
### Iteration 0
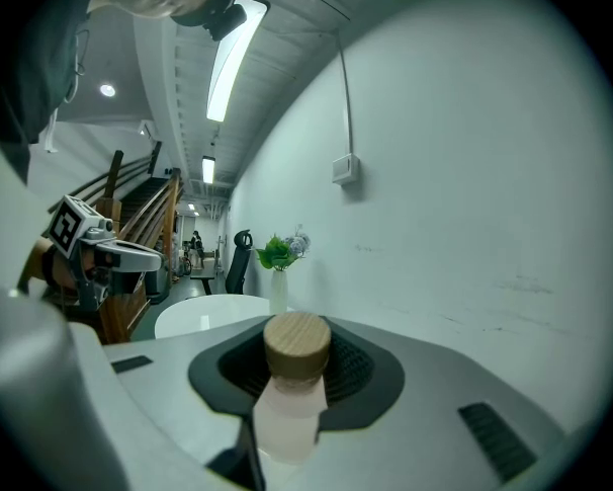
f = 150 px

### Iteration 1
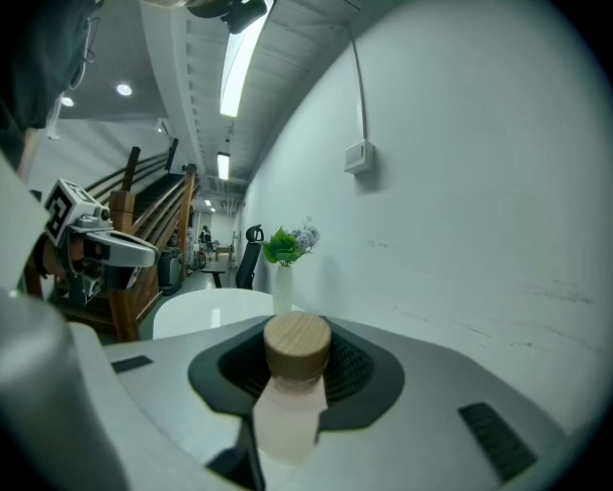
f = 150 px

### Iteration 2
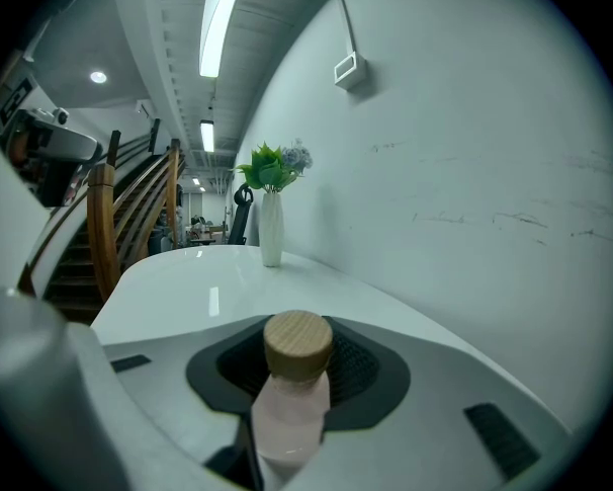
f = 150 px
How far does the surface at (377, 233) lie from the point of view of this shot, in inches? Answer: 12.6
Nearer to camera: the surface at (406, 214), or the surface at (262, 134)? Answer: surface at (406, 214)
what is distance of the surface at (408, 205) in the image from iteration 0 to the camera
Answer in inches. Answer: 13.6
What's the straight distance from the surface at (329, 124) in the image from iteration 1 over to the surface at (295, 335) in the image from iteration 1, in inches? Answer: 33.3
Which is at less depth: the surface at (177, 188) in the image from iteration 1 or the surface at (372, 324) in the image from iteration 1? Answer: surface at (372, 324) in the image from iteration 1
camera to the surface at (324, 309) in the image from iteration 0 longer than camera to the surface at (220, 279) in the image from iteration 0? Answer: No.
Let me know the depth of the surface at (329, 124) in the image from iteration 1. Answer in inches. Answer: 24.4
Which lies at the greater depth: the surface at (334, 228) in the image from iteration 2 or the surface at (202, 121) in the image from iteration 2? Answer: surface at (202, 121) in the image from iteration 2
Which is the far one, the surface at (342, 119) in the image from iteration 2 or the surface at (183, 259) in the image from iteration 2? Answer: surface at (183, 259) in the image from iteration 2
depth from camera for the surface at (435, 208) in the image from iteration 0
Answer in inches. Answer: 11.4
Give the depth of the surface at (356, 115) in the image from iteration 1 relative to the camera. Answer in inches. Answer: 18.2
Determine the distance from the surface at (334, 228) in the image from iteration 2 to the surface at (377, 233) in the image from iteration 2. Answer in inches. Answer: 5.8
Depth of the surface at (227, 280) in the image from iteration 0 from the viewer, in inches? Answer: 56.3
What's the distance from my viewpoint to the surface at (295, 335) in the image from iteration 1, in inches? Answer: 2.7
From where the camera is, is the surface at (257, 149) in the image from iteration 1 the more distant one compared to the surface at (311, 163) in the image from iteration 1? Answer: Yes.
